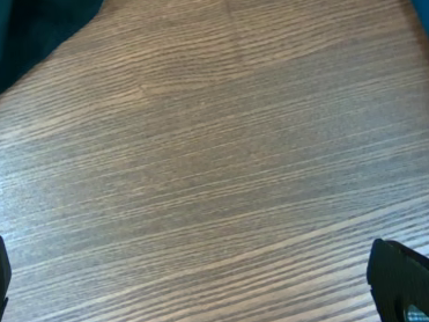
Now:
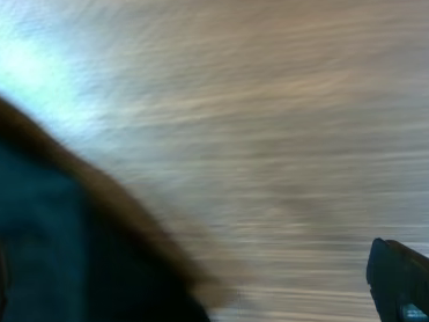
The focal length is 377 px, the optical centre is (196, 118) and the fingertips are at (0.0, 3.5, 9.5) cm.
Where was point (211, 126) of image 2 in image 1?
[70, 133]
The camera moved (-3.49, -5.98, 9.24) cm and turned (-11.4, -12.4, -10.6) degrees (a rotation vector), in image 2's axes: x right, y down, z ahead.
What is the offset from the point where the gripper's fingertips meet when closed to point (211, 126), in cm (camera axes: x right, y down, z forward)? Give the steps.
Match in image 1: (70, 133)
Lens distortion: small
Without the rotation = (70, 133) rotated by (11.4, 12.4, 10.6) degrees = (161, 43)
Parallax in y = 43 - 126 = -83 px
Pixels from centre = 43 - 118 = -75 px
Depth = (focal length * move down - pixels from centre * move ahead) / parallax = (377 * (-5.98) - (-75) * 9.24) / (-83) = (-2254.46 - (-693)) / (-83) = -1561.46 / (-83) = 18.8 cm
Right of the camera = (x - centre x) * depth / focal length = (211 - 196) * 18.8 / 377 = 0.7 cm
Down from the camera = (y - centre y) * depth / focal length = (126 - 118) * 18.8 / 377 = 0.4 cm
Offset = (right, down, depth) - fingertips = (0.7, 0.4, 18.8) - (0.0, 3.5, 9.5) = (0.7, -3.1, 9.3) cm
If I closed now, would that point be between the fingertips? no
